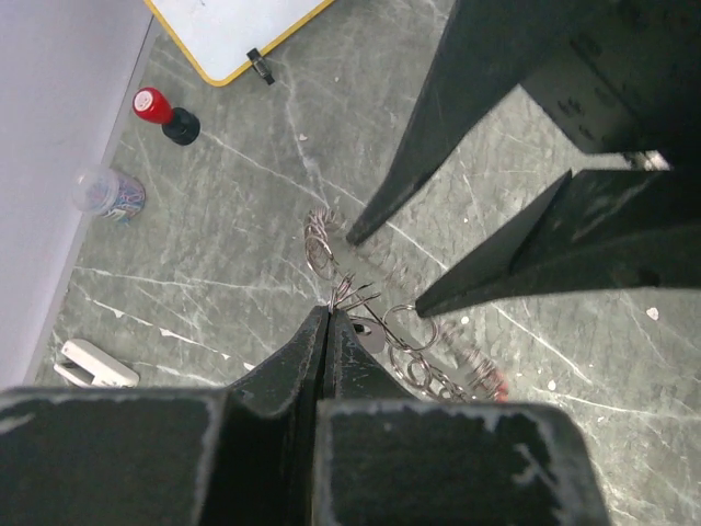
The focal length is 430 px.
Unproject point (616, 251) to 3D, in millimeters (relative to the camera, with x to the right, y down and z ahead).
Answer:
(62, -3, 99)

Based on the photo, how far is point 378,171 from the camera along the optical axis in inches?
17.95

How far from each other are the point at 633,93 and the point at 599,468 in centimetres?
37.4

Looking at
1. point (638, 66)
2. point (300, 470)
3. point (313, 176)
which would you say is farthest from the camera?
point (313, 176)

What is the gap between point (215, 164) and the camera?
51.1 centimetres

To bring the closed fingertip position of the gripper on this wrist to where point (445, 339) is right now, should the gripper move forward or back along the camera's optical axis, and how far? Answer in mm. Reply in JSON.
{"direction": "forward", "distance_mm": 265}

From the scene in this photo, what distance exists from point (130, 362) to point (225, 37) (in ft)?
1.275

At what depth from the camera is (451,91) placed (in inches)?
3.78

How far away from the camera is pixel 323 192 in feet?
1.539

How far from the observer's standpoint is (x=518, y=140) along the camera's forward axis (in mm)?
422

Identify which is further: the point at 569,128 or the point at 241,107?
the point at 241,107

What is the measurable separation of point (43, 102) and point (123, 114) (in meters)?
0.091

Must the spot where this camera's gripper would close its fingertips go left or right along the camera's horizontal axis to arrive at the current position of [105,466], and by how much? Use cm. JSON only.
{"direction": "left", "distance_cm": 1.9}

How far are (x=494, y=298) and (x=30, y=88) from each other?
566 millimetres

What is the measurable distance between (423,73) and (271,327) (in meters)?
0.317

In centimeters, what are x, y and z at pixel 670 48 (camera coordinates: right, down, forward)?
(5.9, -4.0, 7.8)

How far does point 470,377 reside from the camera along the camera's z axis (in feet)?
1.336

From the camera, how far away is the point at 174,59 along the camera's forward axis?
0.549 metres

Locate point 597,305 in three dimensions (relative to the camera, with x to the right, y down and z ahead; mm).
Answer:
(223, 35, 383)

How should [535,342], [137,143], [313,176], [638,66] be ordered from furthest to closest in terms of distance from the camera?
[137,143]
[313,176]
[535,342]
[638,66]

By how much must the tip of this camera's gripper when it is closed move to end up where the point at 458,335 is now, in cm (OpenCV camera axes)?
(10.3, 4.8, 26.2)

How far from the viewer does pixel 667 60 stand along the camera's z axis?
81 millimetres

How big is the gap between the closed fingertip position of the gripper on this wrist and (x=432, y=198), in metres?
0.311

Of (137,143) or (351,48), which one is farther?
(137,143)

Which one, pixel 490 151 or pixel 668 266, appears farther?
pixel 490 151

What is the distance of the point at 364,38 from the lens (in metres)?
0.482

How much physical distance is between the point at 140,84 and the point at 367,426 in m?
0.641
